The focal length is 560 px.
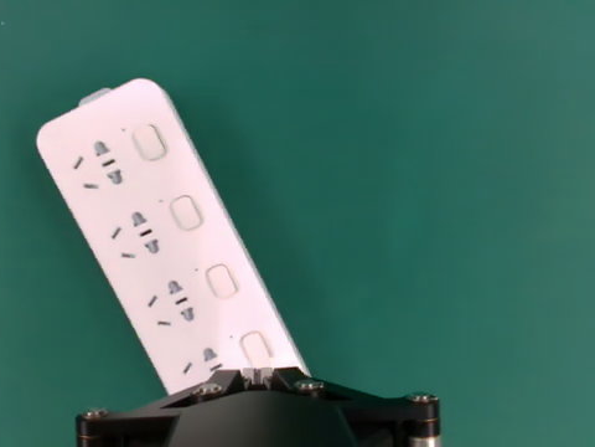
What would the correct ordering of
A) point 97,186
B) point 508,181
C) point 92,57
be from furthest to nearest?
point 508,181, point 92,57, point 97,186

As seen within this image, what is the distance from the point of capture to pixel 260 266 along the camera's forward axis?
338 millimetres

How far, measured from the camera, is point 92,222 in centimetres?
29.9

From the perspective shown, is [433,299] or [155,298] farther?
[433,299]

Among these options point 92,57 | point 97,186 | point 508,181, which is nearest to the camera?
point 97,186

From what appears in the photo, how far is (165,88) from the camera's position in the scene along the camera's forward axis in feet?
1.066

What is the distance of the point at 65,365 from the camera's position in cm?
33.4

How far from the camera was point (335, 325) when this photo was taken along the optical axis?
0.344 meters

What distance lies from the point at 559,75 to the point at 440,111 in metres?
0.072

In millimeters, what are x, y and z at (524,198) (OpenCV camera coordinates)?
(136, -15, 346)

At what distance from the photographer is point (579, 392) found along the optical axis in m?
0.358

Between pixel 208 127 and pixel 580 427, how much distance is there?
29.5 cm

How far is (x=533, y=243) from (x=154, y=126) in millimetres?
234

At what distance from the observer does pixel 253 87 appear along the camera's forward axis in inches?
12.94

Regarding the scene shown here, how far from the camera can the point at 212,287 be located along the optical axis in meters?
0.308

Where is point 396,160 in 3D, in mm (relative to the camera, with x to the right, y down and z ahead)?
(59, -37, 338)

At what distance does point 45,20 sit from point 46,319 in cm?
17.5

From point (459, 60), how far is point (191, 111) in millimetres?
159

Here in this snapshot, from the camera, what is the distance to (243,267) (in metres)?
0.309

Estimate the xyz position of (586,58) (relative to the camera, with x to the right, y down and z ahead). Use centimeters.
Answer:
(16.9, -9.6, 34.1)

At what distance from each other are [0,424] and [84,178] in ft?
0.549

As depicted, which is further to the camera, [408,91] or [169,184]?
[408,91]

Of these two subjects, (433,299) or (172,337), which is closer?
(172,337)
